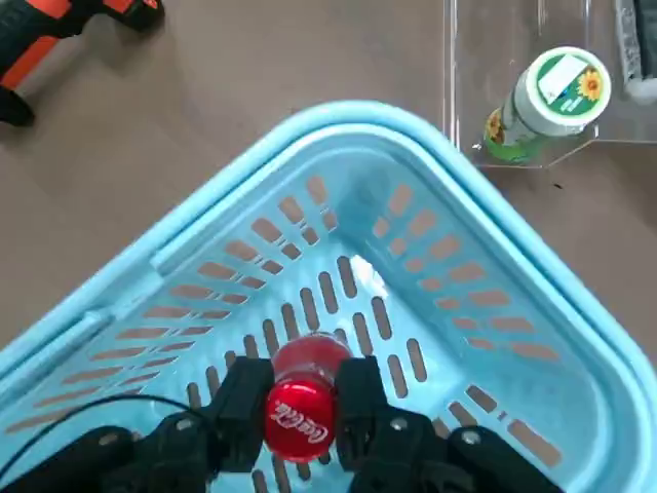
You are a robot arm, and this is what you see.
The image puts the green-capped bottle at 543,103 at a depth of 25.3 centimeters.
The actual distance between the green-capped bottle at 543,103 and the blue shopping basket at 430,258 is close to 12.3 centimeters.
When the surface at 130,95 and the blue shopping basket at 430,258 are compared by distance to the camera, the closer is the blue shopping basket at 430,258.
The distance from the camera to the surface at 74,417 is 26.4 centimeters.
